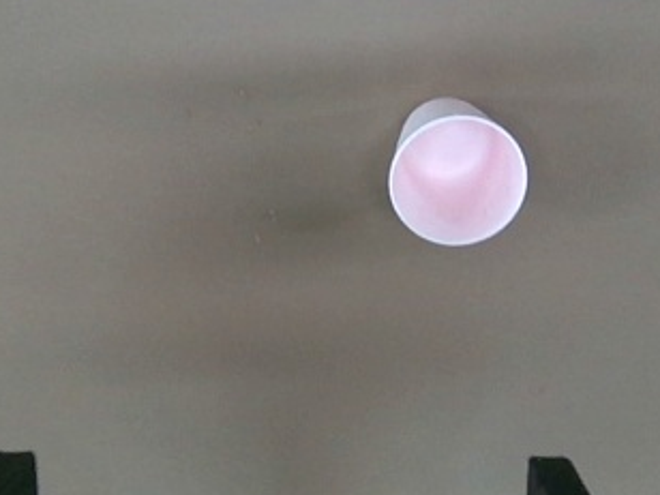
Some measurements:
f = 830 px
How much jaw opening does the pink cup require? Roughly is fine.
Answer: ~3 inches
